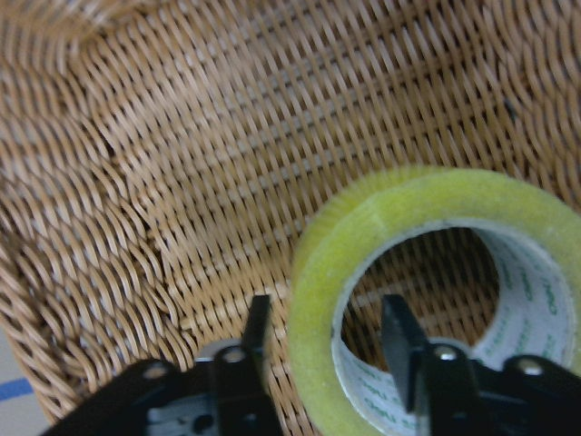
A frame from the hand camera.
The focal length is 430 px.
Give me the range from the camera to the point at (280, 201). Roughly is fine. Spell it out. Twenty-one centimetres
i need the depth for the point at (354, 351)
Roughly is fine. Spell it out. Twenty-two centimetres
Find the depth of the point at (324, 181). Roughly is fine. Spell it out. Twenty-one centimetres
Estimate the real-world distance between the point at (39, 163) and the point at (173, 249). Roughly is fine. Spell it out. Eight centimetres
